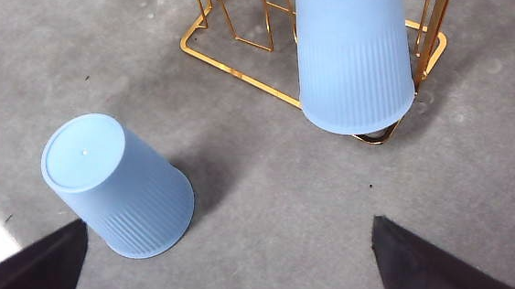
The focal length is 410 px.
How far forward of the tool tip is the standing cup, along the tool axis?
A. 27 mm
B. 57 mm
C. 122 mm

C. 122 mm

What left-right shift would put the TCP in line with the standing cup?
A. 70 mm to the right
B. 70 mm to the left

B. 70 mm to the left

